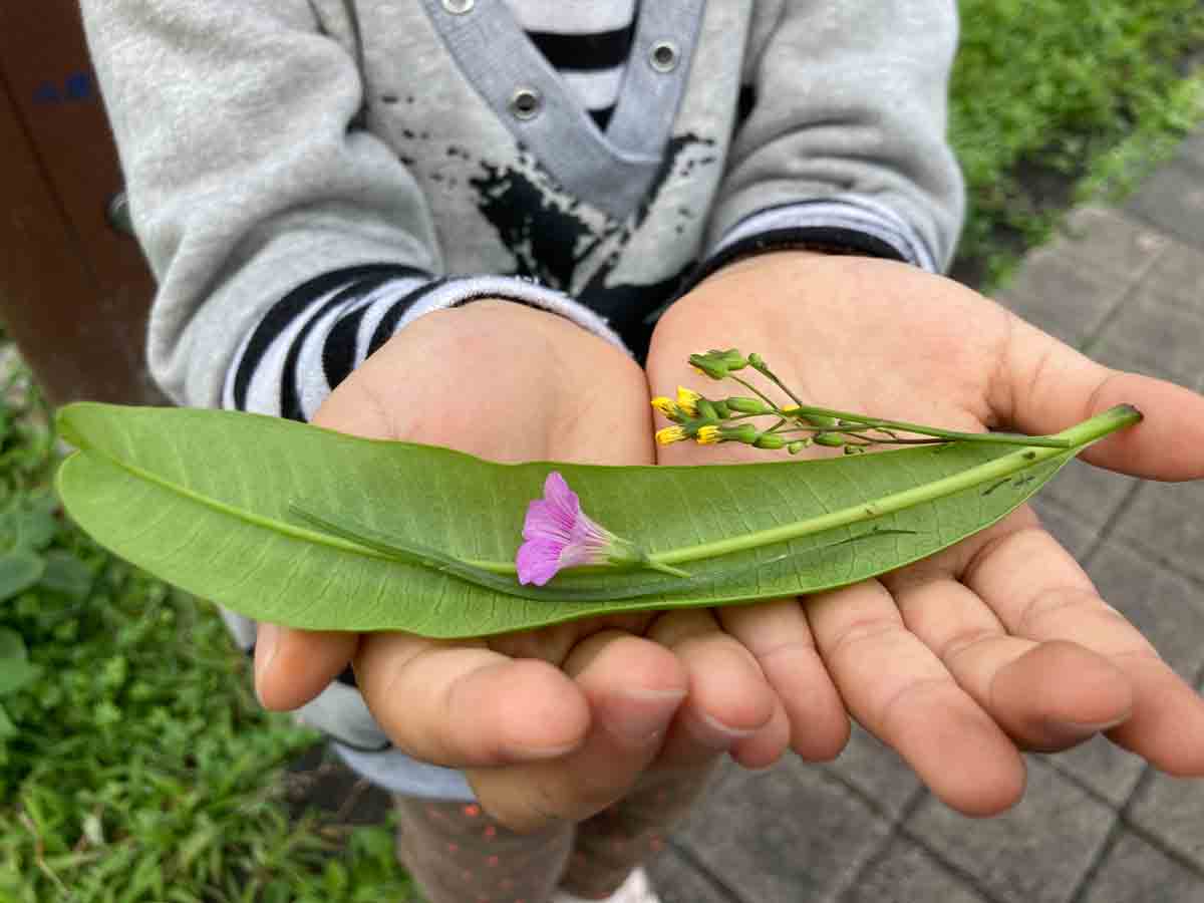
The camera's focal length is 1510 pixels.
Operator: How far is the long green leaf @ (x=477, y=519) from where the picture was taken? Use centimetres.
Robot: Roughly 24.5 centimetres from the viewpoint.
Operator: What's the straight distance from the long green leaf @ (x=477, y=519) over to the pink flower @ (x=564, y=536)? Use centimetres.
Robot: Approximately 1.5 centimetres.
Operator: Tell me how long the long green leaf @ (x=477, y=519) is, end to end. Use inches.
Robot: 6.7 inches.
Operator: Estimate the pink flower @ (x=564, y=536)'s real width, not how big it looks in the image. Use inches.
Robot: Just about 0.7 inches.
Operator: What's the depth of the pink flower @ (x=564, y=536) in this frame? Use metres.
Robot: About 0.239 metres from the camera.
